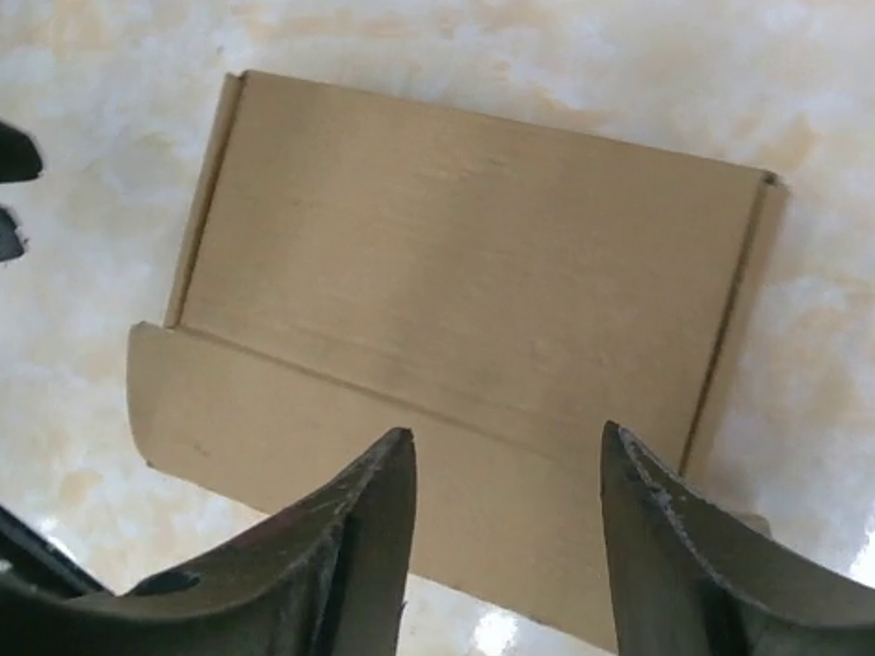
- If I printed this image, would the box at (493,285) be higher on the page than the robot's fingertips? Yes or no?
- Yes
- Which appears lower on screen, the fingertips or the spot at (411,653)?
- The spot at (411,653)
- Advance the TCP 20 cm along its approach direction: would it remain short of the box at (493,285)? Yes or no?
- No
